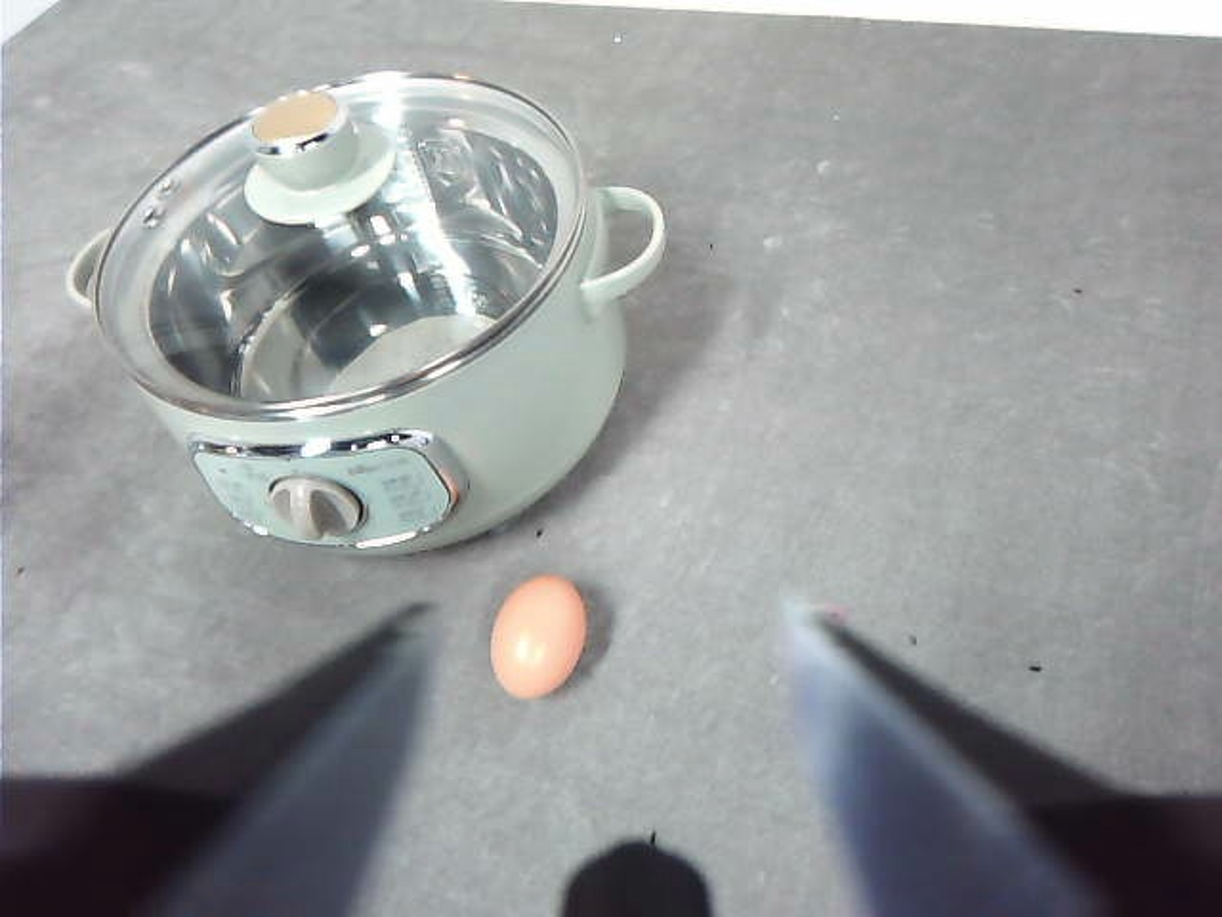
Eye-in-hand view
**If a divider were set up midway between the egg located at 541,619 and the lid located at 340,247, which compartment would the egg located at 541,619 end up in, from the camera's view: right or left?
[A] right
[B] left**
A

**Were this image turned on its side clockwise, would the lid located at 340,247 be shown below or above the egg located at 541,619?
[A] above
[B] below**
A

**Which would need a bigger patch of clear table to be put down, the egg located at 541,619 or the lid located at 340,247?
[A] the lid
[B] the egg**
A

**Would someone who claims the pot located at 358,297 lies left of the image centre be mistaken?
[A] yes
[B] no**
B

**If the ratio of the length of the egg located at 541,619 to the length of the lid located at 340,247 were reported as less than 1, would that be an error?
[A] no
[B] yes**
A

